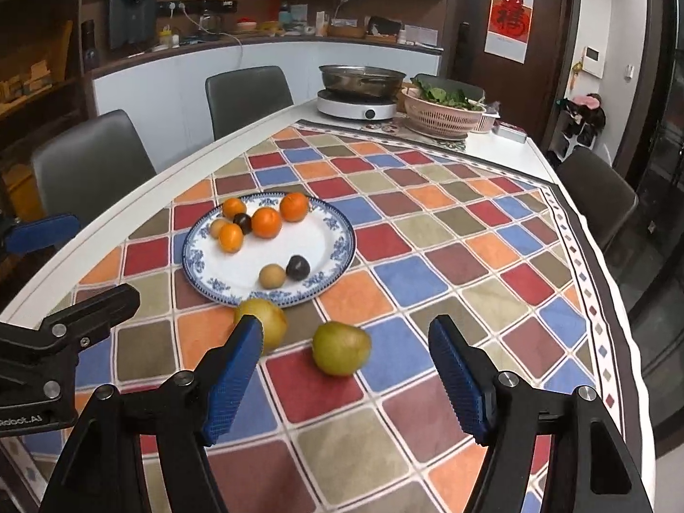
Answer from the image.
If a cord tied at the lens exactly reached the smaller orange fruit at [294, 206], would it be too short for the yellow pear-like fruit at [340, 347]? No
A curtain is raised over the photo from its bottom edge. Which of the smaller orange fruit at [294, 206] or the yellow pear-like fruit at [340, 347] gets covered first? The yellow pear-like fruit
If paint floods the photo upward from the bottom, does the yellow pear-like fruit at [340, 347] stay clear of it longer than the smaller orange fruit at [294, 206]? No
